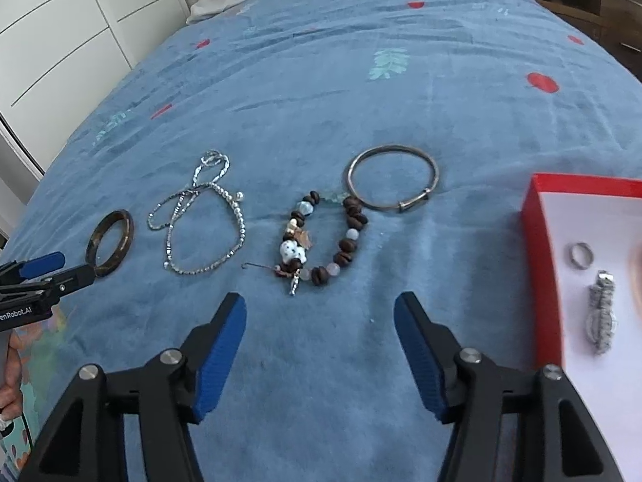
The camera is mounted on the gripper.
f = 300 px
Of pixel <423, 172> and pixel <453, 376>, pixel <423, 172> is lower.
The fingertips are 1.6 inches off the bed.
